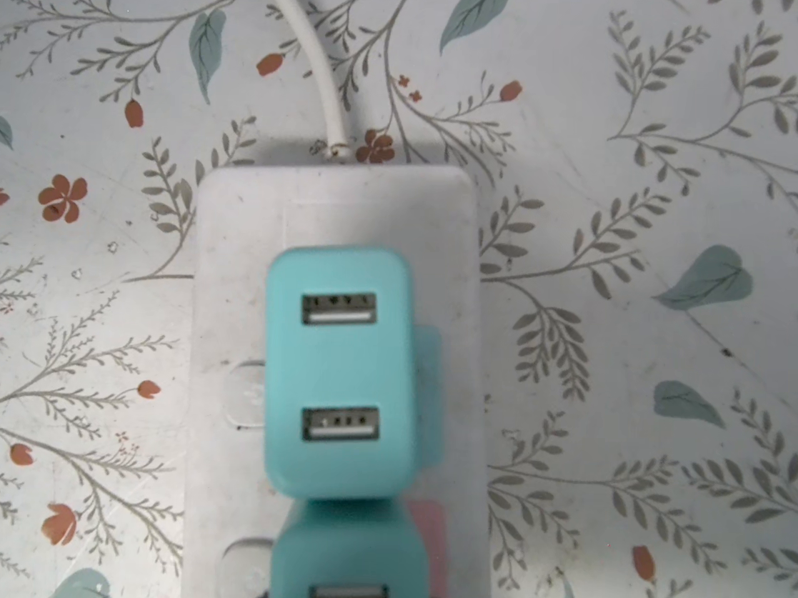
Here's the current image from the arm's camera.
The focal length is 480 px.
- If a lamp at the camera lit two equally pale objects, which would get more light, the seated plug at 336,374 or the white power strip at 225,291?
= the seated plug
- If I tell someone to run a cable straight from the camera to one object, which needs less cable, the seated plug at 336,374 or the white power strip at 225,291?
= the seated plug
